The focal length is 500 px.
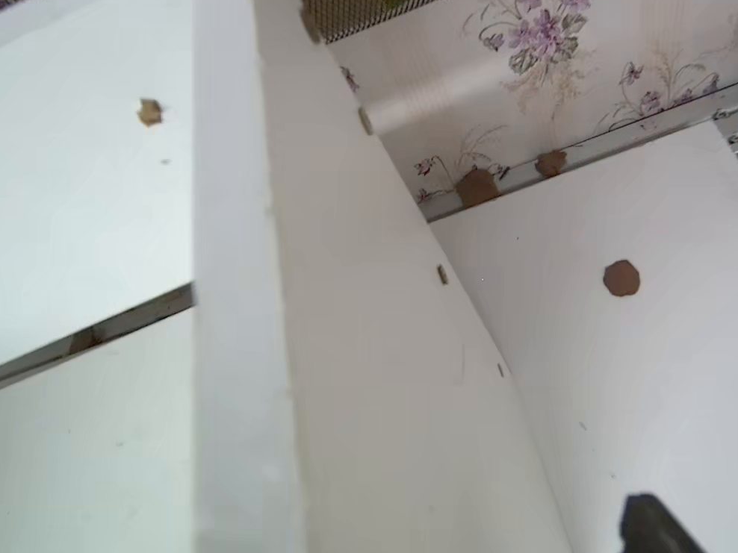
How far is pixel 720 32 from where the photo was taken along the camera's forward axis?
1.288 ft

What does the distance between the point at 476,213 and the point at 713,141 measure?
22.5cm

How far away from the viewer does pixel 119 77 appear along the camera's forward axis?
0.113 metres

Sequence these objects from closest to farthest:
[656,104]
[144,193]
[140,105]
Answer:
1. [140,105]
2. [144,193]
3. [656,104]

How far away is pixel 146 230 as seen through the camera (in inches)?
5.91

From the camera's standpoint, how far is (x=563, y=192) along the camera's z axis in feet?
1.456

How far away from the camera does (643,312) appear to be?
1.234 feet

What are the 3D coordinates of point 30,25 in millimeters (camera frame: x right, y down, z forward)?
(-64, -46, 107)

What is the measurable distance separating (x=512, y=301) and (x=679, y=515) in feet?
0.614

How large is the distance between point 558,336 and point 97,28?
14.56 inches

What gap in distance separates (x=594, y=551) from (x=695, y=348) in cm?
15.5

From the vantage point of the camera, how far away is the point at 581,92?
43.5cm

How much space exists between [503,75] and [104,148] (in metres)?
0.364

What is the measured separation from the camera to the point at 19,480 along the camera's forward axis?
21.4 cm

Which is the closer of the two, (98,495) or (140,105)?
(140,105)

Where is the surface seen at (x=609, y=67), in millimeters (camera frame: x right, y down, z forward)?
(220, -177, 415)

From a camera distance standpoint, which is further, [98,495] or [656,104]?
[656,104]

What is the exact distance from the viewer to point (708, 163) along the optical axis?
0.397 m

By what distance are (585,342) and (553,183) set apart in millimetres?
148

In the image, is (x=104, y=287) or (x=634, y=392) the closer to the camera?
(x=104, y=287)

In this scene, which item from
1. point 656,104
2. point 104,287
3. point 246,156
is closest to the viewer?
point 246,156

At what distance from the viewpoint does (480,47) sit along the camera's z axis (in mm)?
391

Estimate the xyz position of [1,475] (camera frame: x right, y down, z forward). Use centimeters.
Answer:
(-13.1, 6.6, 21.8)
